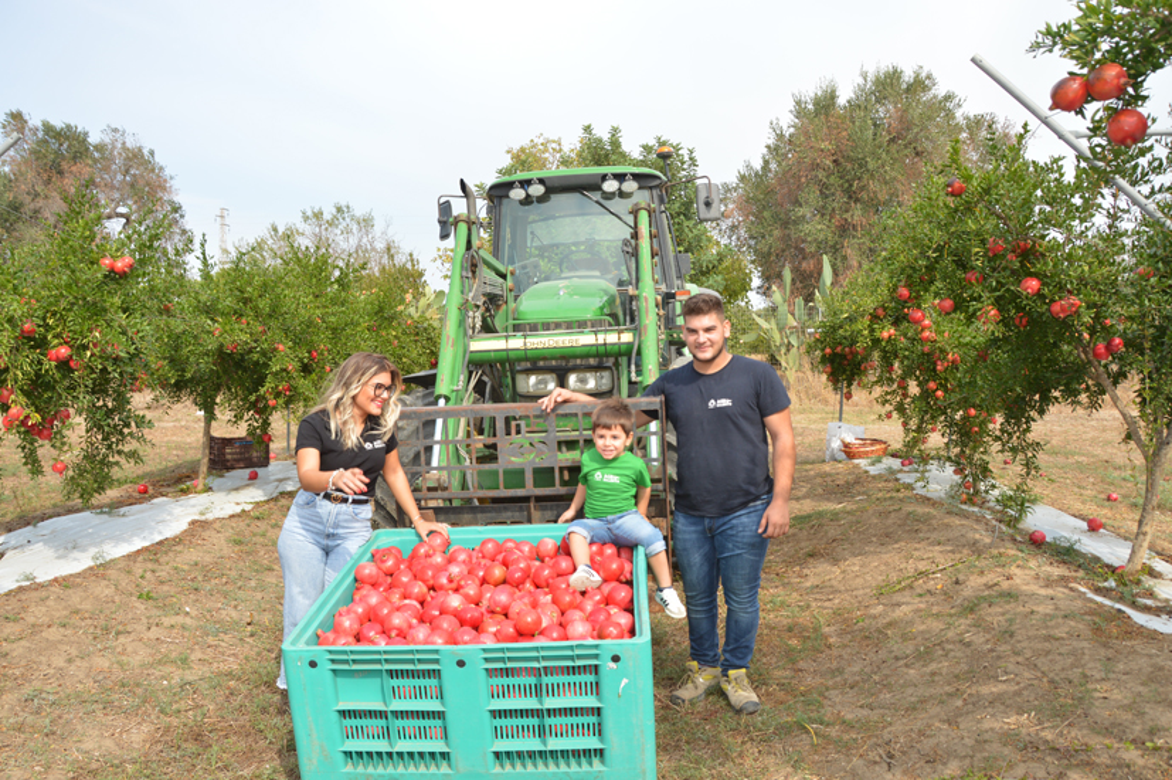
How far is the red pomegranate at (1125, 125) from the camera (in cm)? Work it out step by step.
Endpoints: (1106, 127), (1148, 127)
Physical span ≈ 17.5 cm
Apparent span = 1148 - 1106 = 42 px
Focal length ≈ 740 px
Distance = focal length * physical span / apparent span = 740 * 17.5 / 42 = 308.3 cm
